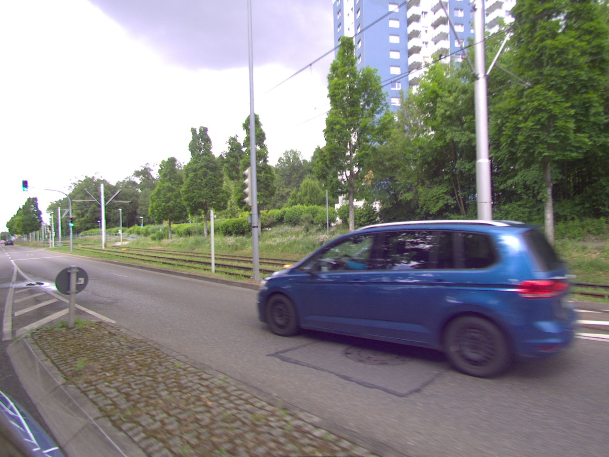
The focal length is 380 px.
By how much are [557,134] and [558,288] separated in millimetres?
10605

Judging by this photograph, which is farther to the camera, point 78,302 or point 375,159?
point 375,159

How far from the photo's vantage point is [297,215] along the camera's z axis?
3357 cm

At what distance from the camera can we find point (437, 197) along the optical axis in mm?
21315

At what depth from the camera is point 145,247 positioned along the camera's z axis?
49.0m

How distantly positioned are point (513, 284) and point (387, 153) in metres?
20.7

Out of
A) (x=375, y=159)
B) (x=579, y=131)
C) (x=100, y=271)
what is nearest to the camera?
(x=579, y=131)

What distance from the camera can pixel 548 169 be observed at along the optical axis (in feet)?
52.5

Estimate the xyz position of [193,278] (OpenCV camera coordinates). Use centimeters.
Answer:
(-381, 166, 1328)

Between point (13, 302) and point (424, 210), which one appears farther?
point (424, 210)

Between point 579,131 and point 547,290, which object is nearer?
point 547,290

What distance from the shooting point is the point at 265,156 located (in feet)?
90.4

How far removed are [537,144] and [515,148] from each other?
2.60 feet

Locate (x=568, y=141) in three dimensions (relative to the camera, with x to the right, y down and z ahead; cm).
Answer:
(843, -271, 1175)

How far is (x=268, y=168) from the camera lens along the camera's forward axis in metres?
28.9

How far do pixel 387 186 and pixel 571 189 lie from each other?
10563mm

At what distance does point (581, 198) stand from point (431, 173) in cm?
737

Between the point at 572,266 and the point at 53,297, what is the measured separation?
11.7 metres

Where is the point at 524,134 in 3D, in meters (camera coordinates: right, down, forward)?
(7.18, -2.99, 12.09)

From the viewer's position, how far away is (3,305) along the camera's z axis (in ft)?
31.2

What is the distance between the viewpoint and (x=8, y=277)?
17571 millimetres

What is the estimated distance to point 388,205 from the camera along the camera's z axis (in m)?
23.6

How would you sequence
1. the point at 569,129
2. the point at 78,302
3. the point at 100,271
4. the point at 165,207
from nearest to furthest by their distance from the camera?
the point at 78,302
the point at 569,129
the point at 100,271
the point at 165,207
